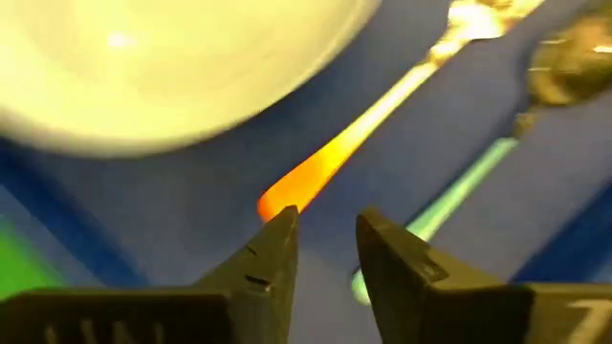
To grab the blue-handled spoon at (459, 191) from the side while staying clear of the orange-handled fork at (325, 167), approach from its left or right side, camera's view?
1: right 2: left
1: right
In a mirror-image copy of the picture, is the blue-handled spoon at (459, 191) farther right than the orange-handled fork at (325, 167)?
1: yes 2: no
2: no
